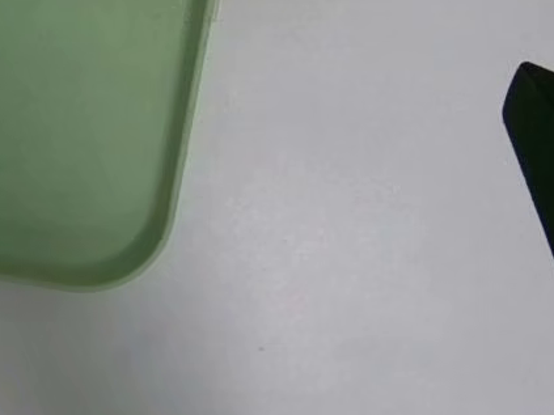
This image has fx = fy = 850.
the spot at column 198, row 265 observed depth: 348 mm
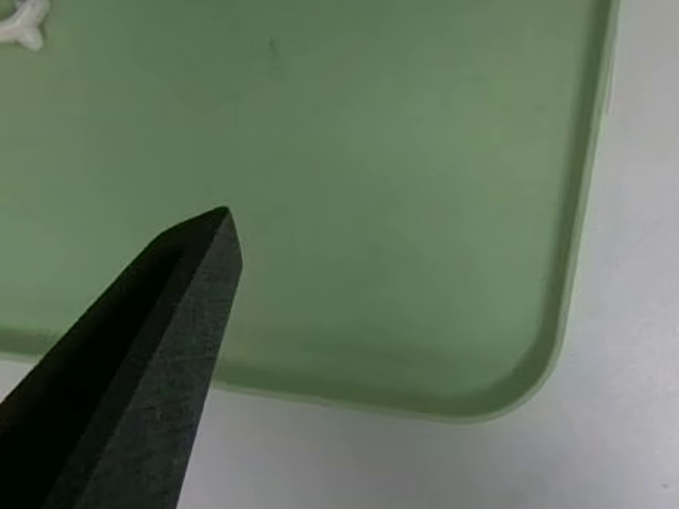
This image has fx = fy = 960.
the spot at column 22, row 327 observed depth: 354 mm
